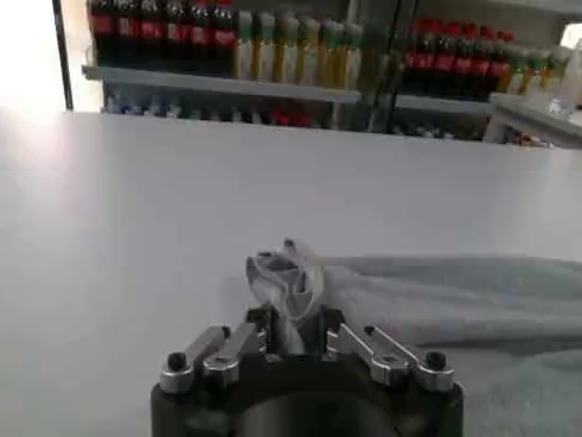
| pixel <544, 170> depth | 58.5 cm |
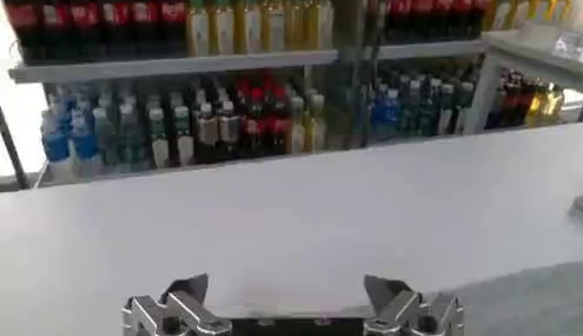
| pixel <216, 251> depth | 29.9 cm |
